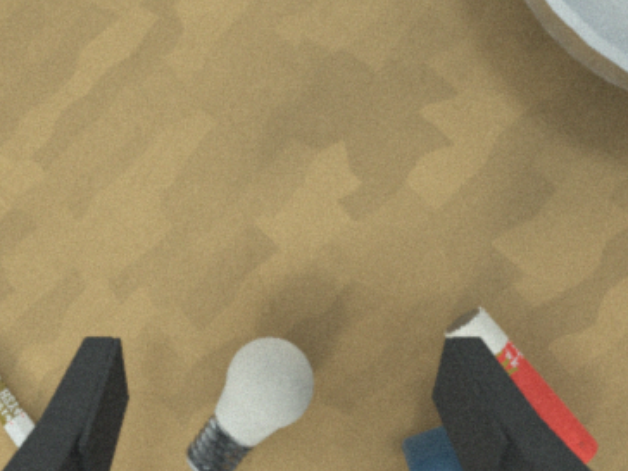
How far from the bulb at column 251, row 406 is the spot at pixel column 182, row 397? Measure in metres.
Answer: 0.040
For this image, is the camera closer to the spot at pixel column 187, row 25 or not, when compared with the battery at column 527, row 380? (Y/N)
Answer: N
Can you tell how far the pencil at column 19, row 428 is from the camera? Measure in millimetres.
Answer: 171
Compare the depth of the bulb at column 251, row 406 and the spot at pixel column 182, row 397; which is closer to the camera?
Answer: bulb at column 251, row 406
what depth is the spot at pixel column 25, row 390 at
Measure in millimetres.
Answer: 180
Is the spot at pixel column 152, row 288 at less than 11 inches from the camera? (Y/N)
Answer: Y
